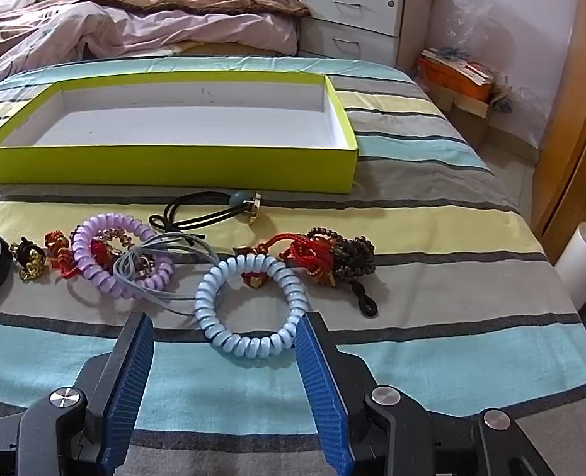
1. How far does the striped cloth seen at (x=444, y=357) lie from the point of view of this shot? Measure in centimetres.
17.2
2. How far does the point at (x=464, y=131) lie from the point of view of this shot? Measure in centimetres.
140.4
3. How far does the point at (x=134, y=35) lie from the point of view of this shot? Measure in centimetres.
86.5
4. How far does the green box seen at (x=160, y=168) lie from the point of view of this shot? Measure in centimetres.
23.7
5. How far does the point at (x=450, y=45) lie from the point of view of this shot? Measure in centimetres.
136.4
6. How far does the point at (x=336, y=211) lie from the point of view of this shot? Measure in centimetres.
24.9
